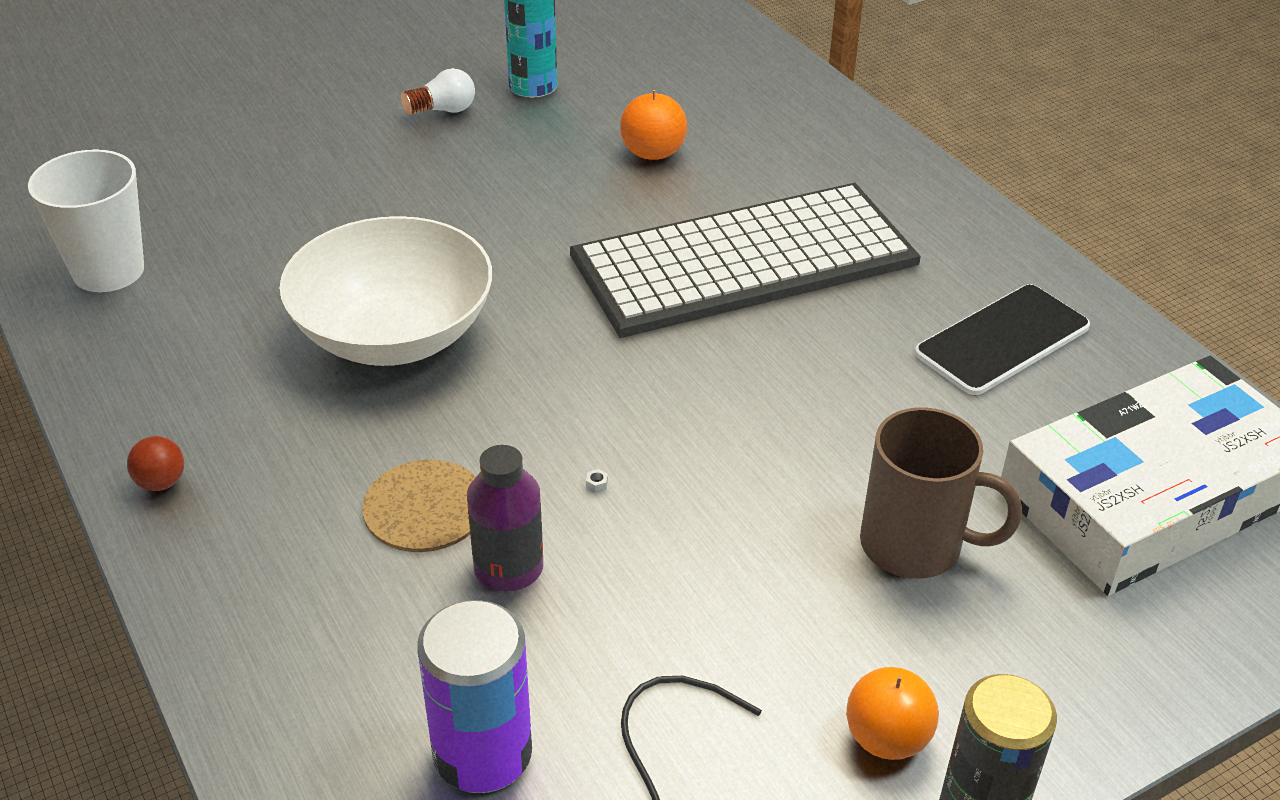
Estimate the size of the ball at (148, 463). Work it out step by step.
Physical size ≈ 4.1 cm
Edges: (127, 463), (183, 463)
Size in pixels = 183 - 127 = 56 px
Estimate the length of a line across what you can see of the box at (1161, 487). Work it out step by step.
Physical size ≈ 13.8 cm
Edges: (1117, 395), (1194, 553)
Size in pixels = √((1194 - 1117)² + (553 - 395)²) = 176 px
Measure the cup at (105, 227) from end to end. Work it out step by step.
Physical size ≈ 12.6 cm
Edges: (68, 153), (132, 281)
Size in pixels = √((132 - 68)² + (281 - 153)²) = 143 px
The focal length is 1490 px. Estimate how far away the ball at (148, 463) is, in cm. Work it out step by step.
Depth = focal length × physical size / size in pixels = 1490 × 4.1 / 56 = 109.1 cm
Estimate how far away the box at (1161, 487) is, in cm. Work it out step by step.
Depth = focal length × physical size / size in pixels = 1490 × 13.8 / 176 = 116.8 cm
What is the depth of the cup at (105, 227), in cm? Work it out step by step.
Depth = focal length × physical size / size in pixels = 1490 × 12.6 / 143 = 131.3 cm
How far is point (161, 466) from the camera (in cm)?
114.7
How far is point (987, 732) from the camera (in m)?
0.85
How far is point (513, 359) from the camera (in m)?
1.30
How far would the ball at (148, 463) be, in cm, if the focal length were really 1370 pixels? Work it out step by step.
Depth = focal length × physical size / size in pixels = 1370 × 4.1 / 56 = 100.3 cm
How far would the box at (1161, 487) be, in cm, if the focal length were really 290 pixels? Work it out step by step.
Depth = focal length × physical size / size in pixels = 290 × 13.8 / 176 = 22.7 cm
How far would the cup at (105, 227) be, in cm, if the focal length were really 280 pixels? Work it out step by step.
Depth = focal length × physical size / size in pixels = 280 × 12.6 / 143 = 24.7 cm
